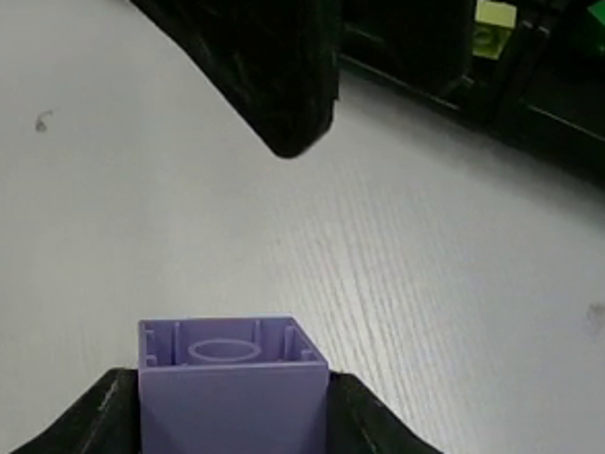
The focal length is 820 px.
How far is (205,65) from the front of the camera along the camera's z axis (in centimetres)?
15.0

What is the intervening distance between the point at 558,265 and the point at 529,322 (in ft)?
0.144

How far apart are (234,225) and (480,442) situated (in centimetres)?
18.5

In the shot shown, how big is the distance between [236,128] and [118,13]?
12.5 centimetres

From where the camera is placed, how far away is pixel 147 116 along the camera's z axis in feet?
1.704

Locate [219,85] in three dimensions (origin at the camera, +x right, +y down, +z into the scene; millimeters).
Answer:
(-15, -26, 151)

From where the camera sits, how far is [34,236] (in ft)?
1.541

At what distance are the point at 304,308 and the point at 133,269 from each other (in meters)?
0.101

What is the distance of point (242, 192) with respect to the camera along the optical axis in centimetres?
49.8

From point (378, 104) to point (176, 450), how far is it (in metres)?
0.431

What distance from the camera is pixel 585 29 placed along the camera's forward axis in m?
0.557

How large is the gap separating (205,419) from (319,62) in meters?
0.063

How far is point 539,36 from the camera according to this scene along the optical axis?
0.479 m

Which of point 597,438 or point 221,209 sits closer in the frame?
point 597,438

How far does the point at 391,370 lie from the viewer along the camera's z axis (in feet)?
1.480

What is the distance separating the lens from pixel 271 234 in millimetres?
486

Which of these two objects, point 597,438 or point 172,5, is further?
point 597,438

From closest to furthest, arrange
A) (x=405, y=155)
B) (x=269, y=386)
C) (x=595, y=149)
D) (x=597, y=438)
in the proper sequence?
(x=269, y=386)
(x=597, y=438)
(x=595, y=149)
(x=405, y=155)

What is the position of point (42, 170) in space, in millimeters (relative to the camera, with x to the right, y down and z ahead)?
(-160, -35, 492)

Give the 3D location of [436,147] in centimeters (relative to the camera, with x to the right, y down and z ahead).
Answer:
(8.4, -5.0, 52.8)

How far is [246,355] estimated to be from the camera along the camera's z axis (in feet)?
0.510

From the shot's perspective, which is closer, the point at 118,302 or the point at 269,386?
the point at 269,386

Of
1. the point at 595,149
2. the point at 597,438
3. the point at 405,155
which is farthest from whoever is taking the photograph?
the point at 405,155
